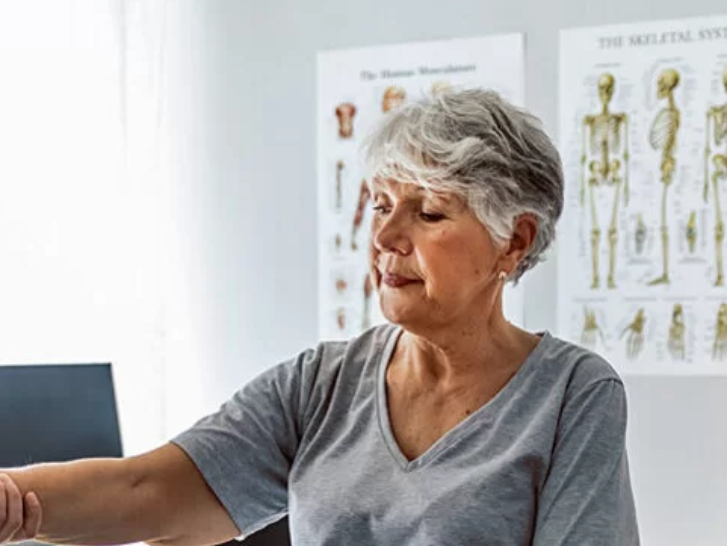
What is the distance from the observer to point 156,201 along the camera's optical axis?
3918 millimetres

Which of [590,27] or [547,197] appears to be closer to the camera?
[547,197]

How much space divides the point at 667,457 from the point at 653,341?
24 centimetres

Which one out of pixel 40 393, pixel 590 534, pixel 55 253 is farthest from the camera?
pixel 55 253

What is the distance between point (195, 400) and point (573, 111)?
114 cm

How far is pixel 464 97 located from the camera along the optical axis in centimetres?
176

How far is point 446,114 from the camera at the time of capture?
5.77 feet

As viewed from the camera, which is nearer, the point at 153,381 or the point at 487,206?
the point at 487,206

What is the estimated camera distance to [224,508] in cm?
188

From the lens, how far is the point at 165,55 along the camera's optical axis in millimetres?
3920

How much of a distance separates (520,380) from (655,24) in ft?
5.79

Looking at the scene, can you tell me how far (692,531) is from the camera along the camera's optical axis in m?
3.36

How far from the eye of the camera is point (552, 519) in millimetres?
1676

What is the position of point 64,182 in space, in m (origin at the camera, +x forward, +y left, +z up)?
(3.71, 0.66, 0.20)

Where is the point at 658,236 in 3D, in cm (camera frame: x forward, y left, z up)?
(338, -59, 7)

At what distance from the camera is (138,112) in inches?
153

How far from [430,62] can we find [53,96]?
828 mm

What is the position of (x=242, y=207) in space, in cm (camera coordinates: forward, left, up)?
(390, 28, 15)

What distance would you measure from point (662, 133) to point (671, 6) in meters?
0.25

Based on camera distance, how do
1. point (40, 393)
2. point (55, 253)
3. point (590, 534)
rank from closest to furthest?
1. point (590, 534)
2. point (40, 393)
3. point (55, 253)

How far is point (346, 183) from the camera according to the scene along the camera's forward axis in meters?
3.74

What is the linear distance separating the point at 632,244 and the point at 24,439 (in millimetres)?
1265

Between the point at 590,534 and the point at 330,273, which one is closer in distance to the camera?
the point at 590,534
